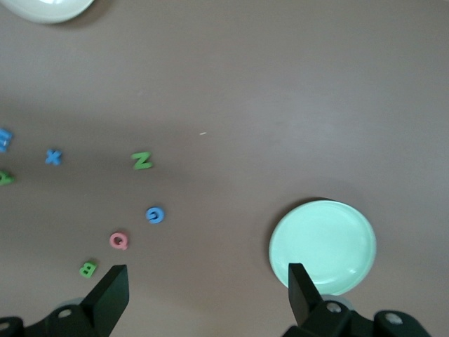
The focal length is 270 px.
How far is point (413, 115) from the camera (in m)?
0.489
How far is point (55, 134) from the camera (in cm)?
49.9
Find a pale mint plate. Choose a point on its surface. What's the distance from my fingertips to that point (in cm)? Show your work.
Where the fingertips would meet: at (208, 268), depth ≈ 16.4 cm
Pale mint plate: at (325, 235), depth ≈ 52.6 cm
Ahead = object depth - fingertip depth = 52.6 - 16.4 = 36.2 cm
Right of the fingertips ≈ 20.3 cm
Down from the fingertips ≈ 6.8 cm
Straight-line distance = √(ahead² + right² + down²) = √(36.2² + 20.3² + 6.8²) = 42.1 cm
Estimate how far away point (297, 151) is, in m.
0.502
